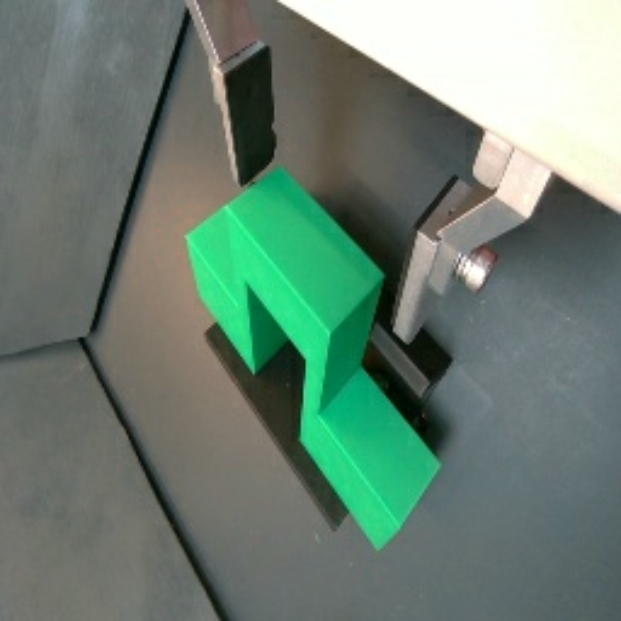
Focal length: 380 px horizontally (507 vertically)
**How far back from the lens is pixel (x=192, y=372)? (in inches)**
12.1

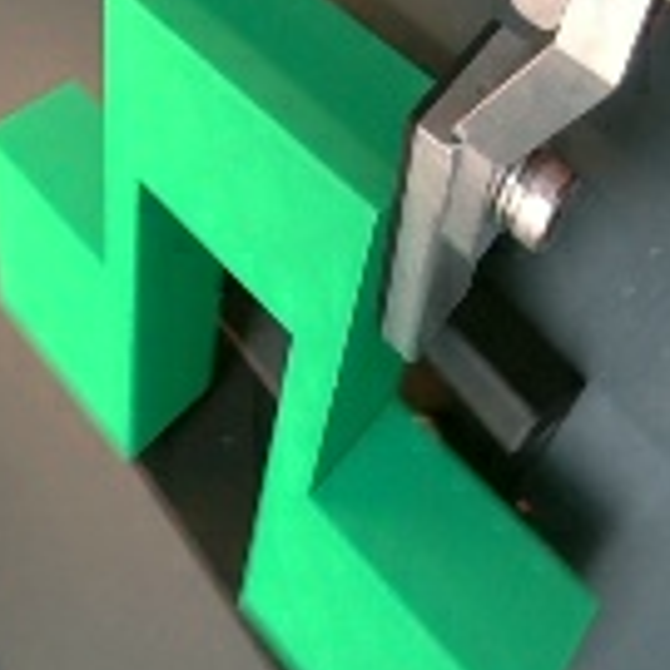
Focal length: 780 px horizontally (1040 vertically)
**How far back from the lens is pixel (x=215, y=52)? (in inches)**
5.2

